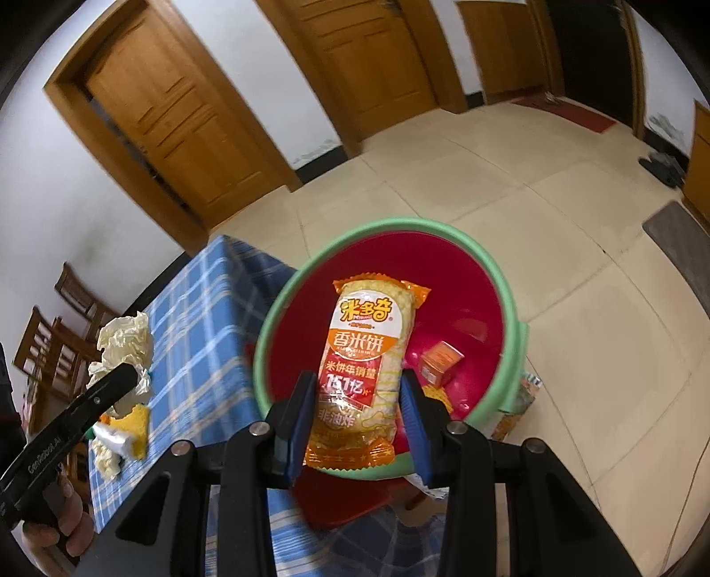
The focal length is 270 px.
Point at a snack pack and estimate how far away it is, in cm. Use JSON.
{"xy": [353, 429], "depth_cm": 10.4}
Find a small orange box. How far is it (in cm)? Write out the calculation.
Location: (437, 363)
Edge pixels: (426, 380), (450, 346)
Apparent size = sqrt((450 - 426)^2 + (380 - 346)^2) = 42 px
Actual size ≈ 6.3 cm
Depth = focal length * actual size / apparent size = 270 * 6.3 / 42 = 40.5 cm
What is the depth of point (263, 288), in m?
0.508
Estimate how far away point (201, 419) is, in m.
0.222
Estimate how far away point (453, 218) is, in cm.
98.7
